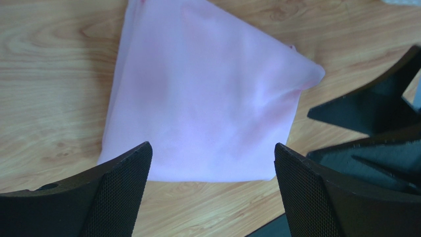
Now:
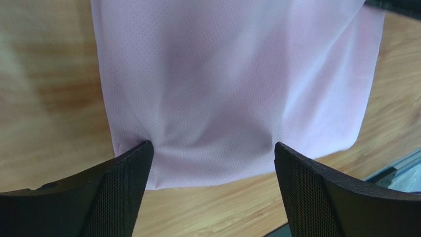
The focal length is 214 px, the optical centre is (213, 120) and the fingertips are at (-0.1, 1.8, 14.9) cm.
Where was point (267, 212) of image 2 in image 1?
[247, 212]
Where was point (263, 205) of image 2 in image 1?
[242, 206]
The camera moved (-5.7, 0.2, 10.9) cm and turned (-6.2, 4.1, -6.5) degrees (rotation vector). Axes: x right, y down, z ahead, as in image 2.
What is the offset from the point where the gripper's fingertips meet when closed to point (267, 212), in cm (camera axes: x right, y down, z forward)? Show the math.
In image 1: (247, 212)
Lens distortion: small
With the camera's turn undone = (247, 212) rotated by (6.2, -4.1, 6.5) degrees = (222, 187)
Shift in x = 222 − 267 = -45 px
Pixels from centre = 222 − 213 = 9 px
Depth = (focal length × move right − pixels from centre × move ahead) / shift = (214 × (-5.7) − 9 × 10.9) / (-45) = (-1219.8 − 98.1) / (-45) = -1317.9 / (-45) = 29.3 cm
Right of the camera = (x − centre x) × depth / focal length = (267 − 213) × 29.3 / 214 = 7.4 cm
Down from the camera = (y − centre y) × depth / focal length = (212 − 120) × 29.3 / 214 = 12.6 cm
From the fingertips = (right, down, depth) − fingertips = (7.4, 12.6, 29.3) − (-0.1, 1.8, 14.9) = (7.5, 10.8, 14.4) cm
Is that point where the fingertips would close? no
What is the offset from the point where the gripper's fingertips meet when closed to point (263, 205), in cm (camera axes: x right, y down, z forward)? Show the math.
In image 1: (242, 206)
Lens distortion: small
With the camera's turn undone = (242, 206) rotated by (6.2, -4.1, 6.5) degrees = (218, 182)
Shift in x = 218 − 263 = -45 px
Pixels from centre = 218 − 213 = 5 px
Depth = (focal length × move right − pixels from centre × move ahead) / shift = (214 × (-5.7) − 5 × 10.9) / (-45) = (-1219.8 − 54.5) / (-45) = -1274.3 / (-45) = 28.3 cm
Right of the camera = (x − centre x) × depth / focal length = (263 − 213) × 28.3 / 214 = 6.6 cm
Down from the camera = (y − centre y) × depth / focal length = (205 − 120) × 28.3 / 214 = 11.2 cm
From the fingertips = (right, down, depth) − fingertips = (6.6, 11.2, 28.3) − (-0.1, 1.8, 14.9) = (6.7, 9.4, 13.4) cm
Is that point where the fingertips would close? no
